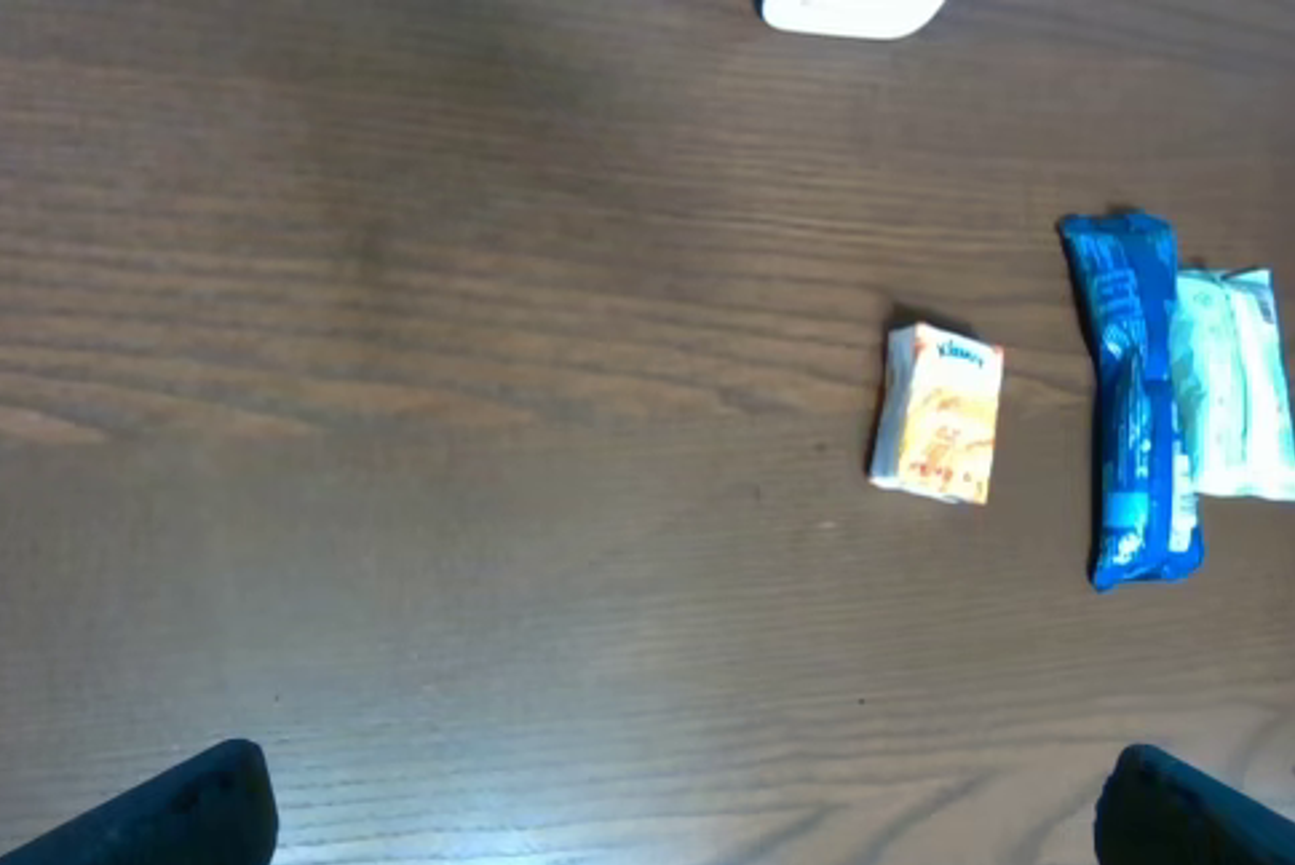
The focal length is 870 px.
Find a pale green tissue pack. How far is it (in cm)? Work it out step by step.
Location: (1224, 333)
Edges: (1213, 272), (1247, 494)
Apparent size = sqrt((1247 - 1213)^2 + (494 - 272)^2) = 225 px
True size ≈ 12.1 cm
Distance = focal length * true size / apparent size = 870 * 12.1 / 225 = 46.8 cm
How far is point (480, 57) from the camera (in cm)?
36.5
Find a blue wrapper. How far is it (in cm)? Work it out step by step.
Location: (1122, 255)
Edges: (1116, 219), (1149, 579)
Apparent size = sqrt((1149 - 1116)^2 + (579 - 219)^2) = 362 px
True size ≈ 18.7 cm
Distance = focal length * true size / apparent size = 870 * 18.7 / 362 = 44.9 cm
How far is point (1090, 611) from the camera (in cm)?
44.9
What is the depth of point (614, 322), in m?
0.376
